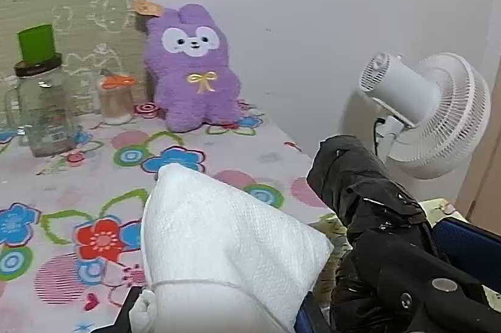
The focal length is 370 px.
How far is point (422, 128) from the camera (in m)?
0.660
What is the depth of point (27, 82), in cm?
43.9
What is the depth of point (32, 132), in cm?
47.9
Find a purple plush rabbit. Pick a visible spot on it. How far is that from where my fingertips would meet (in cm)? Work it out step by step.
Where the fingertips would meet: at (217, 298), depth ~ 13.1 cm
Purple plush rabbit: at (185, 53), depth ~ 52.9 cm
Ahead = object depth - fingertip depth = 52.9 - 13.1 = 39.8 cm
Right of the fingertips ~ -4.9 cm
Down from the fingertips ~ -25.9 cm
Distance = sqrt(ahead**2 + right**2 + down**2) = sqrt(39.8**2 + (-4.9)**2 + (-25.9)**2) = 47.7 cm
